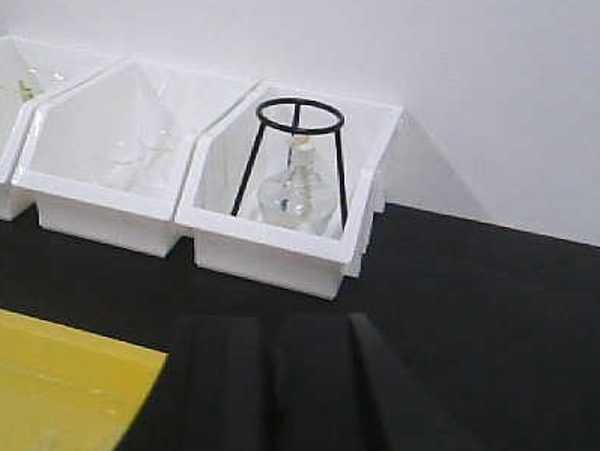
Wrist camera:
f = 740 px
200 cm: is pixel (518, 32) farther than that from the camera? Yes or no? no
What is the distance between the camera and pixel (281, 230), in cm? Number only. 60.9
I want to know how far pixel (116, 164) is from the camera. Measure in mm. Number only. 798
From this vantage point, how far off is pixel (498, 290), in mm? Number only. 687
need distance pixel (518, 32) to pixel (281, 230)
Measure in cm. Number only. 30.7
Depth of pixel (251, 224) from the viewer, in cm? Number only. 61.3
